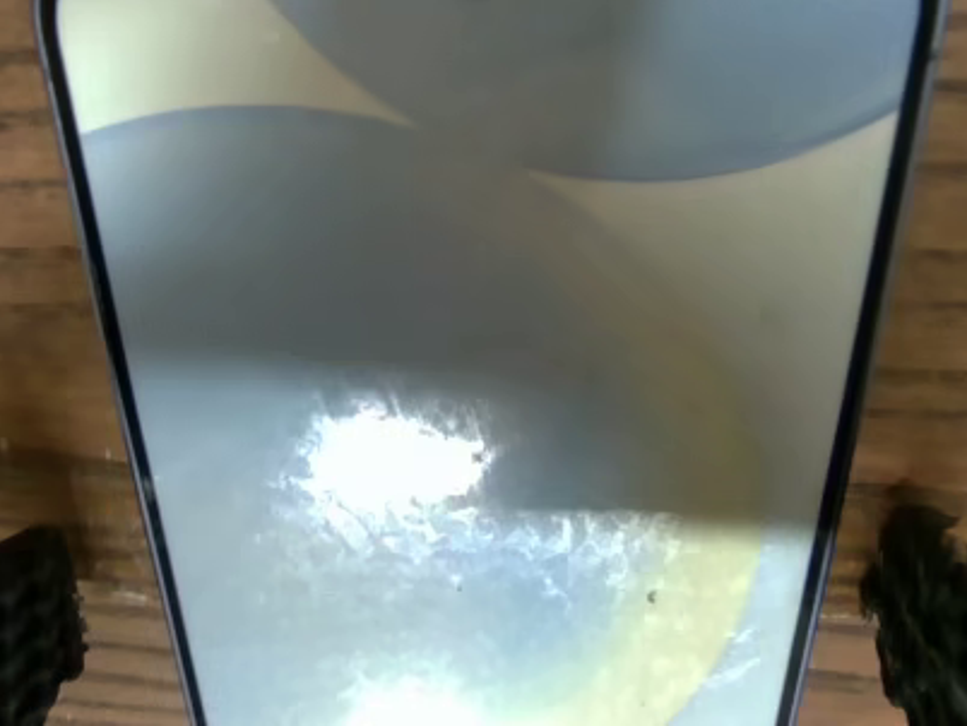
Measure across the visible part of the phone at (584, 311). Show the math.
True size: about 8.4 cm
Endpoints: (102, 323), (879, 304)
Apparent size = sqrt((879 - 102)^2 + (323 - 304)^2) = 777 px
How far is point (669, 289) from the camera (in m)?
0.083
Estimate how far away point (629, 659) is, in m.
0.102
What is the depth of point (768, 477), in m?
0.092
